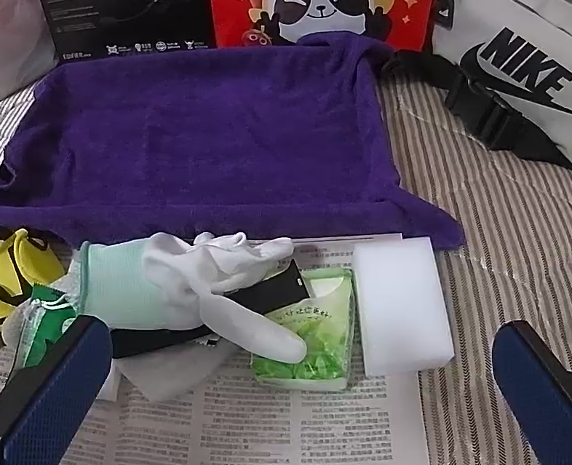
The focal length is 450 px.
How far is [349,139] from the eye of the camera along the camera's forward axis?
0.37m

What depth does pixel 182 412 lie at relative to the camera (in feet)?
0.81

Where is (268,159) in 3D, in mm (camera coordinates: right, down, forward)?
(-14, -60, 365)

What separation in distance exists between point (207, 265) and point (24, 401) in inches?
7.08

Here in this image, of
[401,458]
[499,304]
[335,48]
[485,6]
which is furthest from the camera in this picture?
[335,48]

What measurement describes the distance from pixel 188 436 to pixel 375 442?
0.11m

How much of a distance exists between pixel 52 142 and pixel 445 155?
1.206ft

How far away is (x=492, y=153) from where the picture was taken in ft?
1.22

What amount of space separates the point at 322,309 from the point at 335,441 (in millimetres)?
79

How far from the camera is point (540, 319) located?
273 millimetres

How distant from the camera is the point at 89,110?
41.7 cm

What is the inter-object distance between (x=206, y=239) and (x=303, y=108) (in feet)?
0.58

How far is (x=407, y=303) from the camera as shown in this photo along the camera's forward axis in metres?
0.25

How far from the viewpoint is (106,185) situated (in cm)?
35.7

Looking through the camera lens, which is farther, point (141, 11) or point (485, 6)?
point (141, 11)

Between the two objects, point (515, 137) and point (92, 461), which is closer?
point (92, 461)

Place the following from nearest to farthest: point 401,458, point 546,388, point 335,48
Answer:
point 546,388 → point 401,458 → point 335,48

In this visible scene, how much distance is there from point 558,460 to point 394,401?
0.19 m

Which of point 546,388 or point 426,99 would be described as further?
point 426,99

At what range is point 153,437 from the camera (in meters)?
0.24

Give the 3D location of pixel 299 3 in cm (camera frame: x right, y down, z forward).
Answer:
(1.2, -22.4, 39.7)

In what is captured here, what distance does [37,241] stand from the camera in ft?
0.99

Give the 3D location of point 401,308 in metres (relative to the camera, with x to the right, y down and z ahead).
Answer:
(0.067, 0.045, 0.253)
